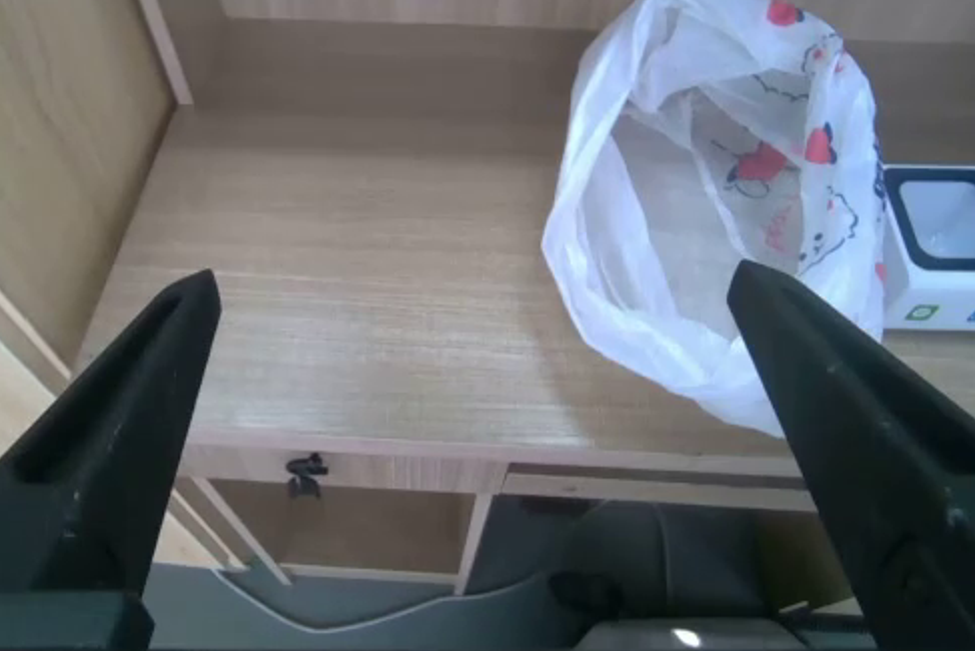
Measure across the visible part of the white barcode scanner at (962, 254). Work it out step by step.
Real span ≈ 12.2 cm
Edges: (962, 167), (962, 331)
Span in the image = 331 - 167 = 164 px
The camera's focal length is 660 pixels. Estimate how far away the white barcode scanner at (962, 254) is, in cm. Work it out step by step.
Distance from the camera = focal length * real span / span in the image = 660 * 12.2 / 164 = 49.1 cm
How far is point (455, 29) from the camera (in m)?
0.69
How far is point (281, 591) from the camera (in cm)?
106.1
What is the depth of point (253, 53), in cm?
66.9
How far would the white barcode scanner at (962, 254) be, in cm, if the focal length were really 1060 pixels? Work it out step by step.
Distance from the camera = focal length * real span / span in the image = 1060 * 12.2 / 164 = 78.9 cm
